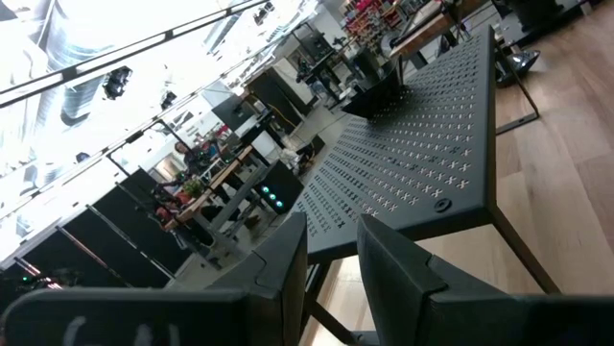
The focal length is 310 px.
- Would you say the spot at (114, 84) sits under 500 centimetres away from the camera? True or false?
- true
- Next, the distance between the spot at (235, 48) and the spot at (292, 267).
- The distance is about 377 centimetres.
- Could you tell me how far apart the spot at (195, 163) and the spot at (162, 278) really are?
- Somewhere around 139 centimetres.
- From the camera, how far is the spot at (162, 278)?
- That's 354 centimetres.
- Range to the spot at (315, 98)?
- About 362 centimetres.
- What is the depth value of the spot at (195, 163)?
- Its depth is about 335 centimetres.
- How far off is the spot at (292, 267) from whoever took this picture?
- 7 centimetres or so.
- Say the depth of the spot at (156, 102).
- It's 337 centimetres away.
